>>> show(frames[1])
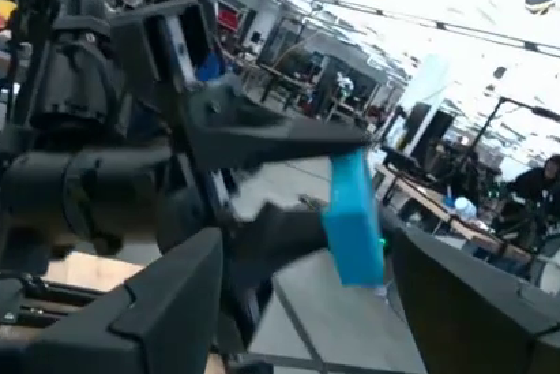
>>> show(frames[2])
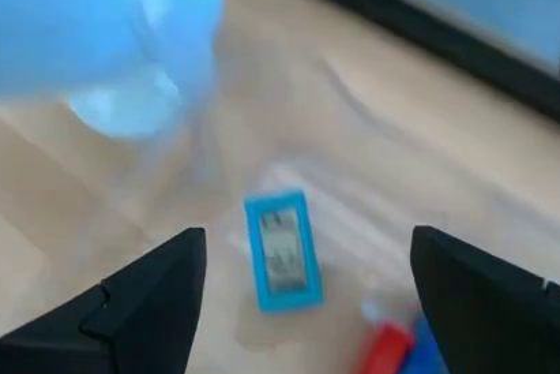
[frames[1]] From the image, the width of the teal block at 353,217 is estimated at 1.9 centimeters.
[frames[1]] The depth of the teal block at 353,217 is 15.4 centimeters.
